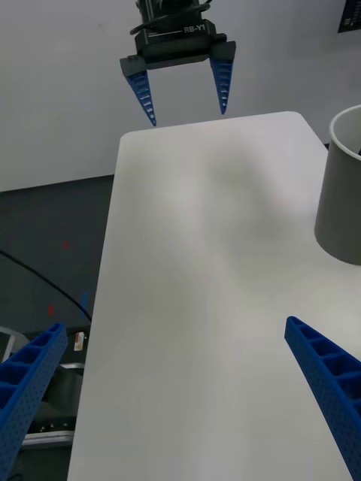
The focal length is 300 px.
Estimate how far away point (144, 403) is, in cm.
43.2
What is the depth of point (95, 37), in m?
1.485
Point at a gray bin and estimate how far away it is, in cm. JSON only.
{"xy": [342, 187], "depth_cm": 46.8}
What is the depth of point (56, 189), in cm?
210.8
